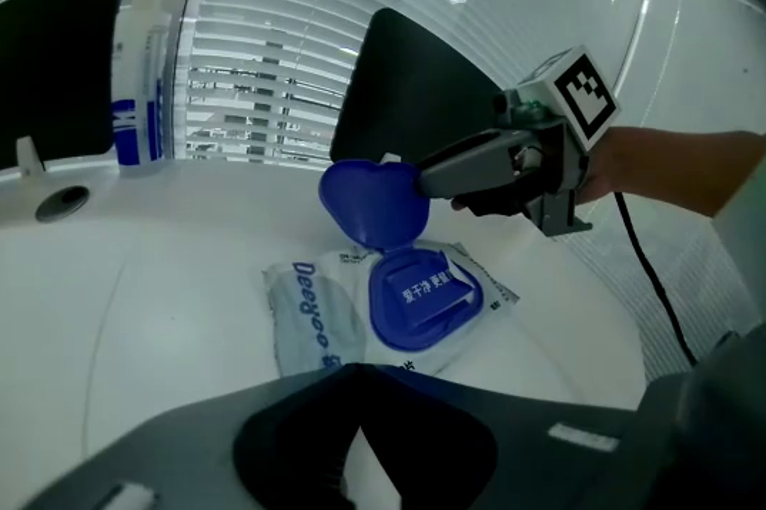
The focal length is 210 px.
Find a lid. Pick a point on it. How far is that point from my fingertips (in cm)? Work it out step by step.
Where the fingertips would meet: at (375, 360), depth ≈ 11.0 cm
Lid: at (374, 200), depth ≈ 15.5 cm
Forward = object depth - fingertip depth = 15.5 - 11.0 = 4.5 cm
Right of the fingertips ≈ 0.3 cm
Down from the fingertips ≈ -9.9 cm
Straight-line distance = √(forward² + right² + down²) = √(4.5² + 0.3² + (-9.9)²) = 10.9 cm
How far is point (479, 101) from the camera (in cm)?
30.3
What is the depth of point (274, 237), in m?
0.176
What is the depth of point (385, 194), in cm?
15.8
